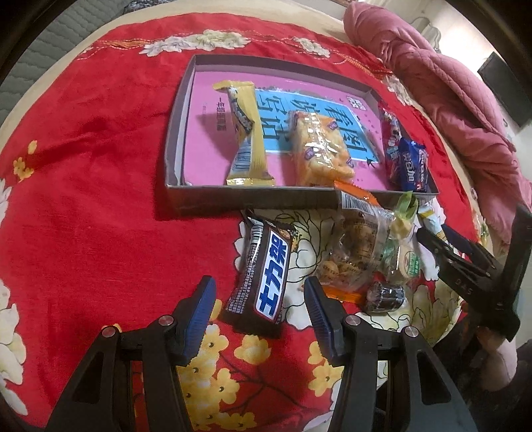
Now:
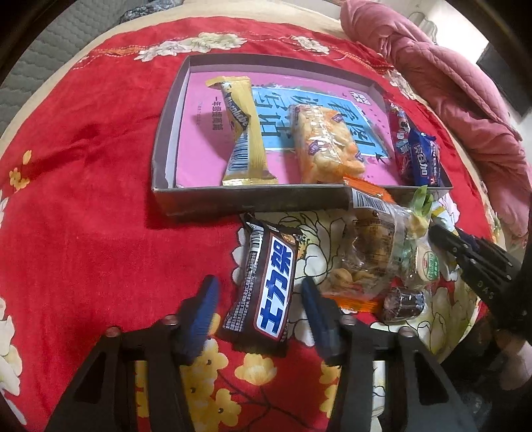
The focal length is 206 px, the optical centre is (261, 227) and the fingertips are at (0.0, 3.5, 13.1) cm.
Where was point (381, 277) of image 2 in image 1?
[364, 271]
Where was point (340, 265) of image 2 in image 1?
[328, 257]
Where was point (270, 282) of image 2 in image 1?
[268, 270]
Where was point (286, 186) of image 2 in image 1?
[283, 187]
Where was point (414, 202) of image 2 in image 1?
[399, 206]
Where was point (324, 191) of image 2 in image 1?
[317, 193]
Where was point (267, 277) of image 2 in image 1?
[266, 266]
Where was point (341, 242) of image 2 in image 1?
[330, 238]
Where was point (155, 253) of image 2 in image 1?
[164, 243]
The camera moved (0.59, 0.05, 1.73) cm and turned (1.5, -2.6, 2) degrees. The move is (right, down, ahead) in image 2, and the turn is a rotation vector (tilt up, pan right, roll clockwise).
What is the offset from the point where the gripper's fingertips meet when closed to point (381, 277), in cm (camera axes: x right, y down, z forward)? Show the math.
Same point in image 1: (364, 271)
Lens distortion: too large to triangulate
Depth by eye ≈ 11.4 cm
Right of the camera ≈ 7.7 cm
Down from the camera ≈ 3.2 cm
From the fingertips = (right, down, depth) - fingertips = (7.7, 3.2, 11.4) - (0.0, 3.5, 13.1) = (7.7, -0.3, -1.7) cm
Between the fingers? no
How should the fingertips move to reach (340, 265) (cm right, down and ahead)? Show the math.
Same point in image 1: (328, 257)
Lens distortion: small
With the camera's turn undone = (328, 257) rotated by (-1.5, 2.6, -2) degrees = (340, 260)
Parallax in y = 260 - 265 = -5 px, too small to triangulate
Depth by eye ≈ 12.2 cm
Right of the camera ≈ 5.0 cm
Down from the camera ≈ 2.4 cm
From the fingertips = (right, down, depth) - fingertips = (5.0, 2.4, 12.2) - (0.0, 3.5, 13.1) = (5.0, -1.1, -0.9) cm
Between the fingers? maybe
